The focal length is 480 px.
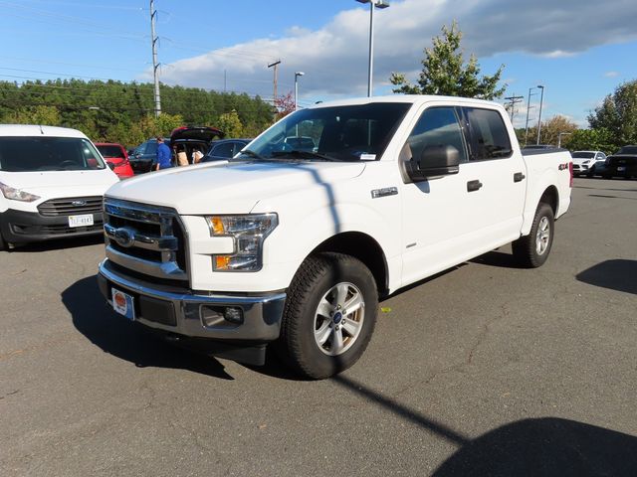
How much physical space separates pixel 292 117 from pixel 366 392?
109 inches

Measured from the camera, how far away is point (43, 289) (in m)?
5.34

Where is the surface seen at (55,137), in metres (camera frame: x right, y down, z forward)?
(-4.54, -1.74, 8.27)

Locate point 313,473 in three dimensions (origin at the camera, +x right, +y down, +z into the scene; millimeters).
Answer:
(-27, 1167, 2381)

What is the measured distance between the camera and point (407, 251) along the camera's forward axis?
379 cm

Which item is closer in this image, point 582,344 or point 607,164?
point 582,344

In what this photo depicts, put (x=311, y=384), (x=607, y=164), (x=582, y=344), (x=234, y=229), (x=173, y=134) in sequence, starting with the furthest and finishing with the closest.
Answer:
(x=607, y=164), (x=173, y=134), (x=582, y=344), (x=311, y=384), (x=234, y=229)

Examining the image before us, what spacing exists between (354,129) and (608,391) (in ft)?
8.70

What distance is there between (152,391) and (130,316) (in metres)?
0.52

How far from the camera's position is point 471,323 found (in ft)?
14.2

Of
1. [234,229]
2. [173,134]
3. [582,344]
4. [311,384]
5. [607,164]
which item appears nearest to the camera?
[234,229]

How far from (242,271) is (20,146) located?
273 inches

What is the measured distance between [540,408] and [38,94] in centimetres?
8382

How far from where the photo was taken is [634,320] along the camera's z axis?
171 inches

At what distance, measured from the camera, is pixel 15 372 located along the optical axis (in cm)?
343

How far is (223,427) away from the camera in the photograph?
2762mm

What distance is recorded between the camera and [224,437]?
2.67 metres

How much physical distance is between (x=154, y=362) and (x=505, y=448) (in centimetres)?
245

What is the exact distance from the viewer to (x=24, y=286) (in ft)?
17.9

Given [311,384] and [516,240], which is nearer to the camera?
[311,384]

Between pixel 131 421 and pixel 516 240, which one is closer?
pixel 131 421

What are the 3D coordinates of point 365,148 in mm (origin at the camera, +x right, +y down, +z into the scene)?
(374, -714, 3803)

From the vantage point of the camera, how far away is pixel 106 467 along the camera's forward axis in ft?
7.94
